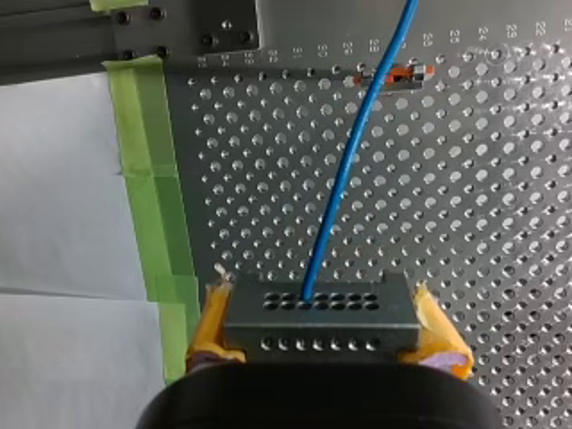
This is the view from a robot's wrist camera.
- the depth at the spot at pixel [394, 118] in inches? Just the number.
= 16.7
- If you measured straight from the spot at pixel [392, 140] to the spot at pixel [521, 338] with a ruler, what would you get in inches? Just the number.
= 7.9
- Out of the spot at pixel [134, 365] and the spot at pixel [510, 215], which is closer in?
= spot at pixel [510, 215]
- Distance from the spot at pixel [345, 72] to the spot at pixel [510, 215] in inches? Just the number.
= 6.8
- Please determine how far apart the spot at pixel [394, 118] and the spot at pixel [558, 40] are. Measure in inches. Just the number.
= 5.1
- Determine whether the spot at pixel [558, 40] is positioned at a distance of less than 20 inches from the camera.
= Yes.
